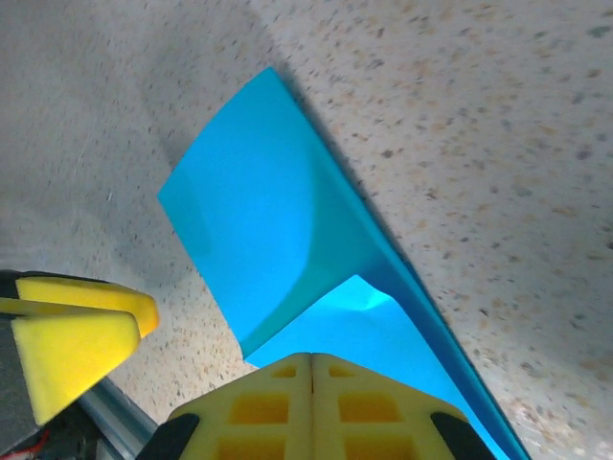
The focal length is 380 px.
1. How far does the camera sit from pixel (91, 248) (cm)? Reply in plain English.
Somewhere near 30.6 centimetres.
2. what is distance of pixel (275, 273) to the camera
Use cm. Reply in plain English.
Around 17.2 centimetres.
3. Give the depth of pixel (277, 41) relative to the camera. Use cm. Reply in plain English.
Depth: 18.0 centimetres.
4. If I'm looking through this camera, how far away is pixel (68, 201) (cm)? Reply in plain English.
Pixel (68, 201) sits about 33.4 centimetres away.
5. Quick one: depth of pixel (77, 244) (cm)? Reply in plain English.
The camera is 32.3 centimetres from pixel (77, 244).
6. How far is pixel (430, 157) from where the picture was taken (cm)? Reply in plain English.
Pixel (430, 157) sits about 13.6 centimetres away.
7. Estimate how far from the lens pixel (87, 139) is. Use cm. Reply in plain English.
Depth: 30.9 centimetres.
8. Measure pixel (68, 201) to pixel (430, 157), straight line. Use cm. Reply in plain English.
Straight line: 32.7 centimetres.
